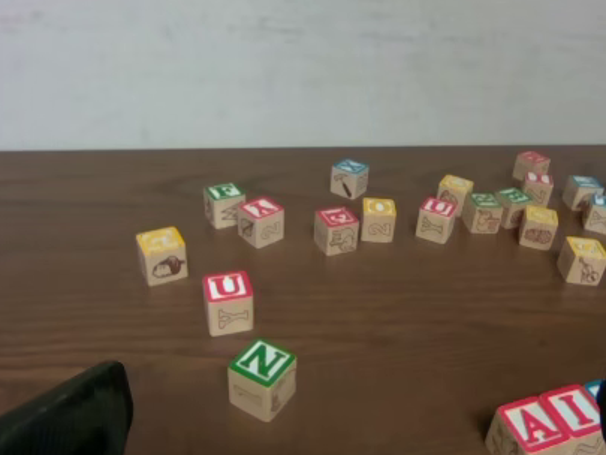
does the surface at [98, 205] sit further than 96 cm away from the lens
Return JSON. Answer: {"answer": false}
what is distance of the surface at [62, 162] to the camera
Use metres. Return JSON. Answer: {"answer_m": 0.566}
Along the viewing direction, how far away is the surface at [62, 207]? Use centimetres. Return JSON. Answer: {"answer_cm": 48.2}
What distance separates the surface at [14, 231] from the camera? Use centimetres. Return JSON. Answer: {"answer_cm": 44.7}
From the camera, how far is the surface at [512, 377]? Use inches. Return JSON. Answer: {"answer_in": 12.4}
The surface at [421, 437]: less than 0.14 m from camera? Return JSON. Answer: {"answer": false}
